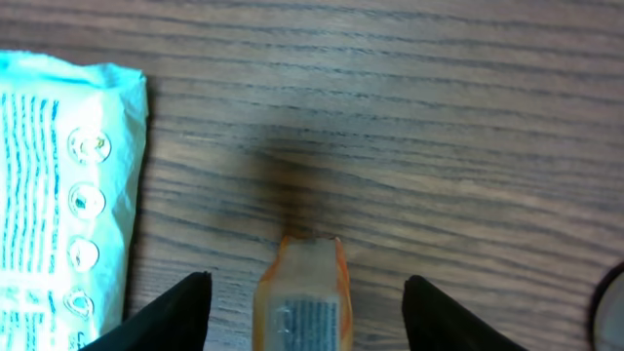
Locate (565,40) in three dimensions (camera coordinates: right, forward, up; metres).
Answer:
(0.109, 0.134, 0.057)

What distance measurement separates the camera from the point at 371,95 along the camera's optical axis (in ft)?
0.431

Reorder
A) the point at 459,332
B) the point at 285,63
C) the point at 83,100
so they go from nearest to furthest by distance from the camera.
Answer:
the point at 459,332, the point at 83,100, the point at 285,63

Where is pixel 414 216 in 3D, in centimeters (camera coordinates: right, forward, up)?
(4.5, 13.6, -1.9)

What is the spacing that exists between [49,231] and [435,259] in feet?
0.489

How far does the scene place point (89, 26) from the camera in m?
0.123

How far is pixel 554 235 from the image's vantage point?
0.460ft

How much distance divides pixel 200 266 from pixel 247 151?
0.052 metres

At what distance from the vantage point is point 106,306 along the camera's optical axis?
0.115 metres

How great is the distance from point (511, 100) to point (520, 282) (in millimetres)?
81

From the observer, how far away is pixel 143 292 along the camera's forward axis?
132 millimetres

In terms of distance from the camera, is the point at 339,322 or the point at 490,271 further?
the point at 490,271

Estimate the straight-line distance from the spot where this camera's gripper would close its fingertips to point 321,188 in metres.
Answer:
0.048

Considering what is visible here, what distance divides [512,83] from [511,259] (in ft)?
0.254

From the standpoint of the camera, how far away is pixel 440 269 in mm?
139

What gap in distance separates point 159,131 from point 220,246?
5.3cm

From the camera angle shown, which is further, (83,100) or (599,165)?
(599,165)

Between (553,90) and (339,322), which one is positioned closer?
(339,322)

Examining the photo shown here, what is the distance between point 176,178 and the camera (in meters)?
0.130

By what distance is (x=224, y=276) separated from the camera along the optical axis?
13.4cm

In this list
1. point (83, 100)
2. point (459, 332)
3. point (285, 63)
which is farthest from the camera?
point (285, 63)

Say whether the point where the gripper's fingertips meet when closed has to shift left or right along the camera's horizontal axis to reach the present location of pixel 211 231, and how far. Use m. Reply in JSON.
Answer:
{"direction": "left", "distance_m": 0.041}

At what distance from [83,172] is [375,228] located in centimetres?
11.2

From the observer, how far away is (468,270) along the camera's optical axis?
0.457 feet

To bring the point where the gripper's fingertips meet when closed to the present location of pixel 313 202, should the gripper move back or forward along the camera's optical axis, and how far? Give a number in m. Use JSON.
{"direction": "forward", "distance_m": 0.039}

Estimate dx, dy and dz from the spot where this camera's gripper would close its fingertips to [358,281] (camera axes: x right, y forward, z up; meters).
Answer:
(0.021, 0.042, -0.012)

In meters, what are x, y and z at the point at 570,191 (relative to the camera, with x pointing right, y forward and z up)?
(0.116, 0.139, -0.008)
